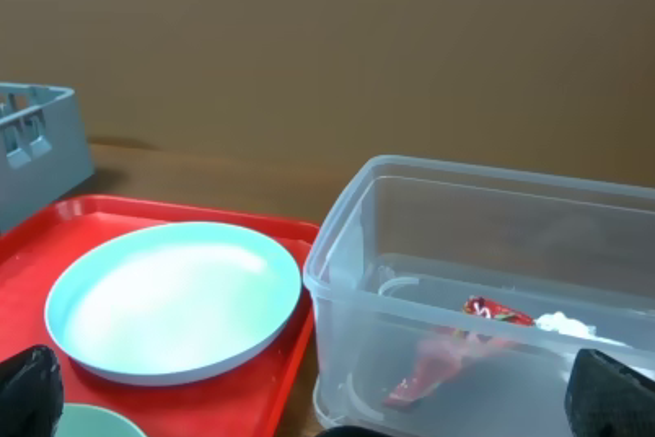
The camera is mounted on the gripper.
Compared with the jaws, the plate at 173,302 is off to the left.
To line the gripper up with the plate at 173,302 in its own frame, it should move 10.9 cm left and 18.0 cm down.
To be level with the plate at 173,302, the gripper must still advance 25.3 cm.
